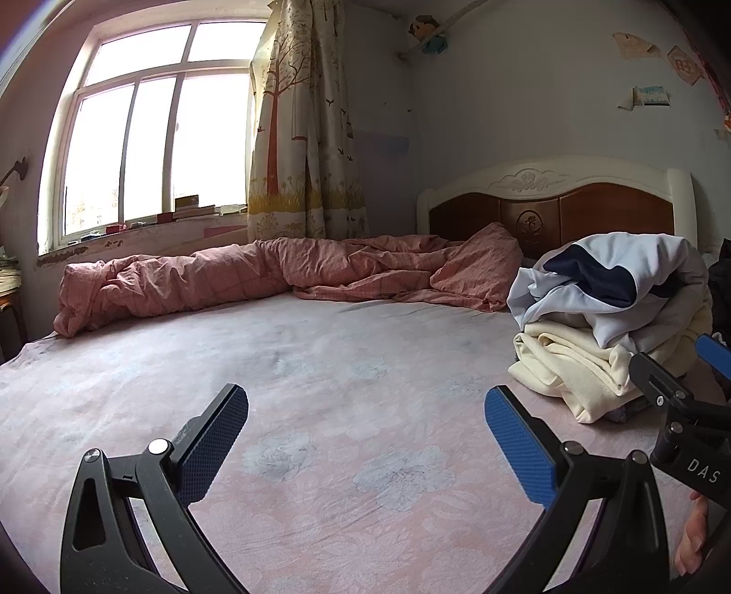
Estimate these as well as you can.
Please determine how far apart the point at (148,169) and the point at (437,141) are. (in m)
1.63 m.
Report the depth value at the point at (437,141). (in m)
1.41 m.
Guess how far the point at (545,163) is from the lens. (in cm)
88 cm.
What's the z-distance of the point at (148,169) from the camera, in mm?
1013 mm.
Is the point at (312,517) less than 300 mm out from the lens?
Yes.
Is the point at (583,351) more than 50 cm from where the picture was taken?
No.
